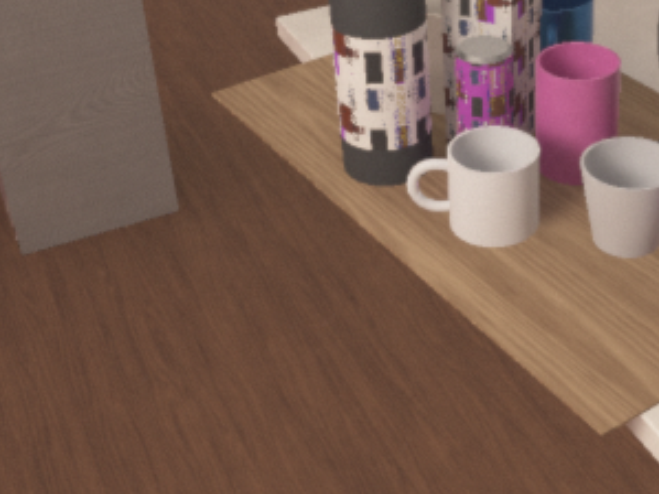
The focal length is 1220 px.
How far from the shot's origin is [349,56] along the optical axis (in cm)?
108.9

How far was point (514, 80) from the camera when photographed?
1133mm

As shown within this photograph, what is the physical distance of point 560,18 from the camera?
1.24 meters

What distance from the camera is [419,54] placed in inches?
43.11

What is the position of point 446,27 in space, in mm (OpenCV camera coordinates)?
(110, -207, 1133)

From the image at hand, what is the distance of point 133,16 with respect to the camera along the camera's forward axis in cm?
250.3

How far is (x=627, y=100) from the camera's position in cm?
125.3

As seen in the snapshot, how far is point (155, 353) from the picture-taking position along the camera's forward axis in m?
2.40

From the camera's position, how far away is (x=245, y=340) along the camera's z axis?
7.893 ft

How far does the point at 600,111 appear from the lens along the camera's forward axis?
1.09 metres

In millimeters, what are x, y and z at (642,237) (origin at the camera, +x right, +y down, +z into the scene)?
(265, -7, 1016)
